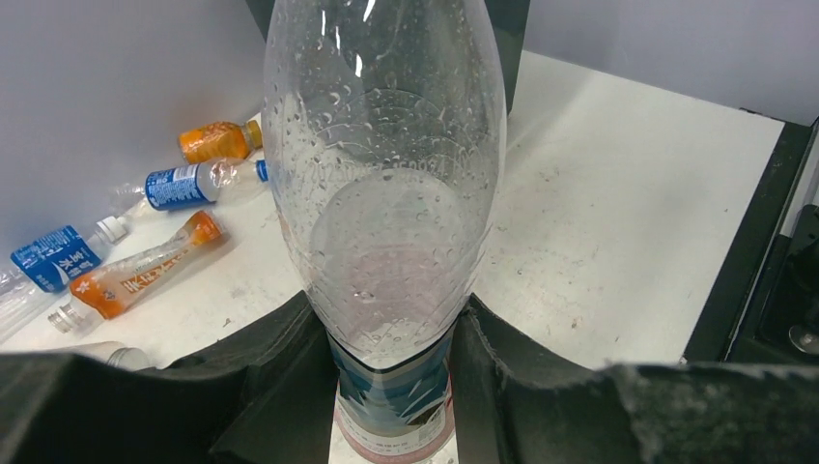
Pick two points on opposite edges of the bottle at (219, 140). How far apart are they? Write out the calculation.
Physical size ≈ 5.2 cm
Endpoints: (218, 122), (221, 156)
Apparent size = √((221 − 218)² + (156 − 122)²) = 34 px
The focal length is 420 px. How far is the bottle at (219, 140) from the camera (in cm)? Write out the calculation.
Distance from the camera = focal length × physical size ÷ apparent size = 420 × 5.2 ÷ 34 = 64.2 cm
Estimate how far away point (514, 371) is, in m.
0.069
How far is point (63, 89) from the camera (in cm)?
49.0
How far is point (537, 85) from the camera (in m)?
0.672
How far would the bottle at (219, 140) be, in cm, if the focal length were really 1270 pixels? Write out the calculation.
Distance from the camera = focal length × physical size ÷ apparent size = 1270 × 5.2 ÷ 34 = 194.2 cm
